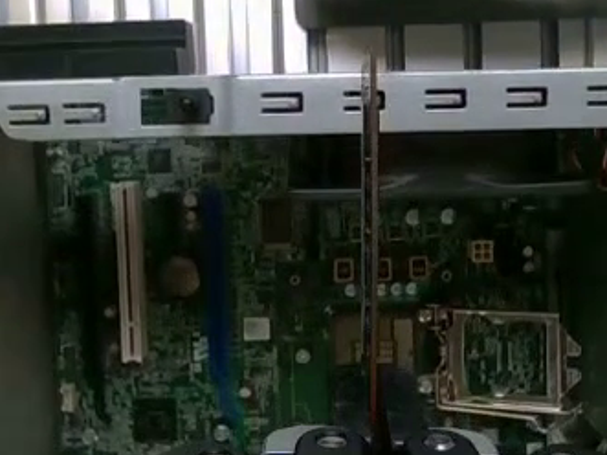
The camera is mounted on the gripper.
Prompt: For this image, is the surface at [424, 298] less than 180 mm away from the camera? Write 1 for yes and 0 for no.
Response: 0

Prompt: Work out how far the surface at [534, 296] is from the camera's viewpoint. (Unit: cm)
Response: about 36.1 cm

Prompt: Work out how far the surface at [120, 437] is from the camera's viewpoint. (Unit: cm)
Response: about 37.6 cm

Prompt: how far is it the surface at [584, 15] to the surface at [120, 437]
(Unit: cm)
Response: about 31.5 cm

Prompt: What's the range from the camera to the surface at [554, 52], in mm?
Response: about 357 mm

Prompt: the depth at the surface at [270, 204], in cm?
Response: about 35.7 cm

